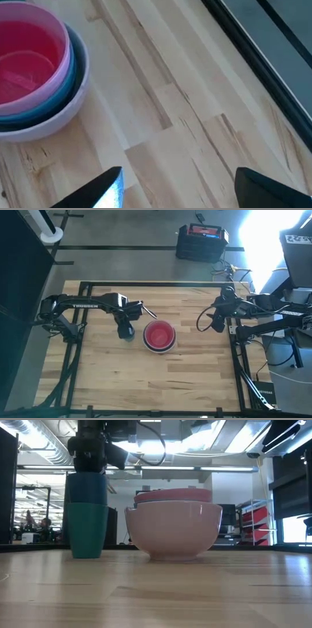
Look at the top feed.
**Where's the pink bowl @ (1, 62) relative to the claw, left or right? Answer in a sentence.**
Measured against the claw, the pink bowl @ (1, 62) lies left.

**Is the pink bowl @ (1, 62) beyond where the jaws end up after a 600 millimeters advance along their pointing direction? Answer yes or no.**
No

